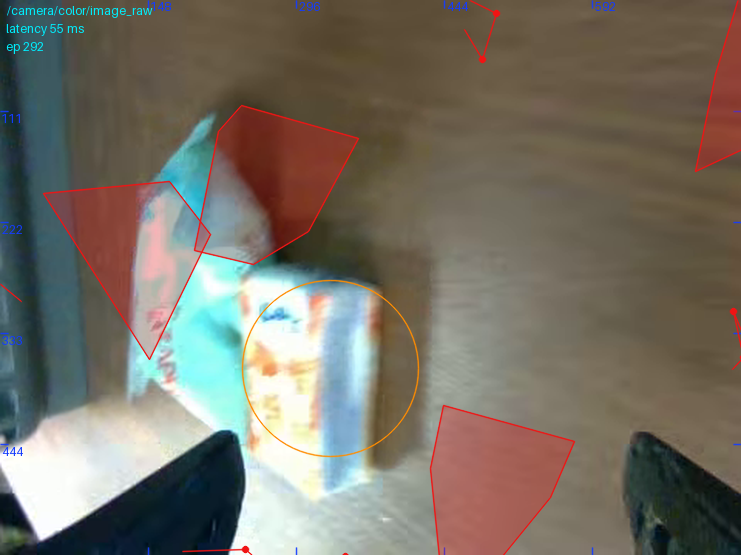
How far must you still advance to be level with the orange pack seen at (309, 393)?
0.063 meters.

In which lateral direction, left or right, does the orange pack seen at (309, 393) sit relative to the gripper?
Left.

